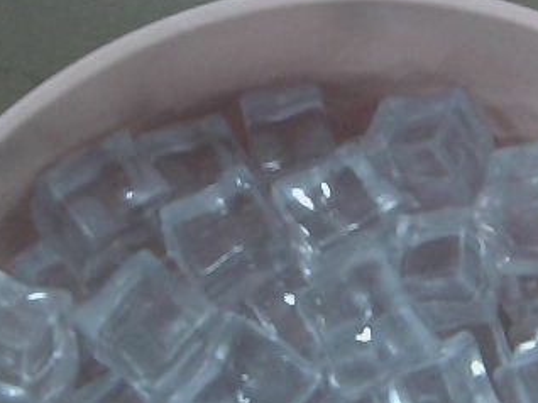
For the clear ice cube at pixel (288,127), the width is 0.019 m.
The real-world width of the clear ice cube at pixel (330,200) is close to 0.024 m.
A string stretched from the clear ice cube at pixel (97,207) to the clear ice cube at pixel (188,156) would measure 0.025 m.
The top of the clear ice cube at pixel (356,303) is 0.063 m above the work surface.
